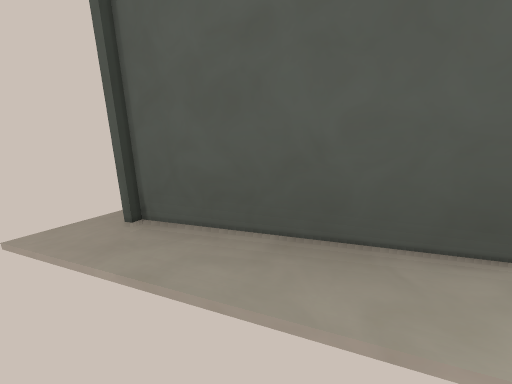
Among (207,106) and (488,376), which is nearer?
(488,376)

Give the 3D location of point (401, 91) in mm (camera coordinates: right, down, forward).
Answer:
(743, -513, 1003)

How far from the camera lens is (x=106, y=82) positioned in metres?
1.572

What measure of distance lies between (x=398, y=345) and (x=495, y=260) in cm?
90.0

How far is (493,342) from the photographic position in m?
0.578

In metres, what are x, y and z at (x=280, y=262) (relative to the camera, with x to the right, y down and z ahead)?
(0.130, 0.374, 1.042)

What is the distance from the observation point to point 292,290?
825 millimetres

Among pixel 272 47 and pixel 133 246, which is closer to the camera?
pixel 272 47

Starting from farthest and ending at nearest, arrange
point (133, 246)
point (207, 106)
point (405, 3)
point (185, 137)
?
1. point (185, 137)
2. point (207, 106)
3. point (133, 246)
4. point (405, 3)

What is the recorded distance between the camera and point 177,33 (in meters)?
1.384

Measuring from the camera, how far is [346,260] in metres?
1.042

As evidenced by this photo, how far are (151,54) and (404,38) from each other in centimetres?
163.7

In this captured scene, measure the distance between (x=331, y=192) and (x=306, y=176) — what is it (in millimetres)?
181

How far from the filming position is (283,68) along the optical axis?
1.181m

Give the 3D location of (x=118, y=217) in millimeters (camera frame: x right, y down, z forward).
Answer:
(-1363, 253, 1947)

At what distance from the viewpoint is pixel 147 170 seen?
67.84 inches

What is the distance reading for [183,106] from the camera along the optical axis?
1.475 m

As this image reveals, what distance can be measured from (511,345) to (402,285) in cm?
29.5

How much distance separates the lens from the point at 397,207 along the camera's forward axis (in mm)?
1102

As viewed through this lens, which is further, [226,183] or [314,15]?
[226,183]

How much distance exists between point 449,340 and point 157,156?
1.917 m

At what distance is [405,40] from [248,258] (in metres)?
1.361

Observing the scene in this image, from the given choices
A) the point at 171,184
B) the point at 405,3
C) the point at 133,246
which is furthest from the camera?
the point at 171,184
